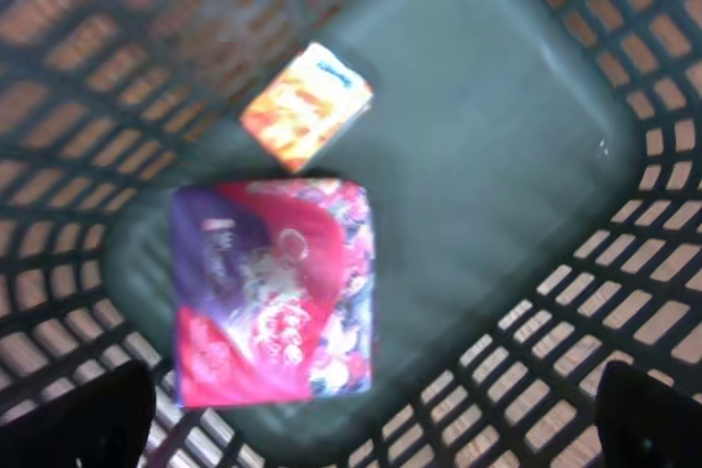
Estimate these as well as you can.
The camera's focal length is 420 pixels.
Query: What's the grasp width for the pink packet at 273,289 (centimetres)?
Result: around 11.3 centimeters
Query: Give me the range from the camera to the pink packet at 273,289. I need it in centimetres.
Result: around 24.0 centimeters
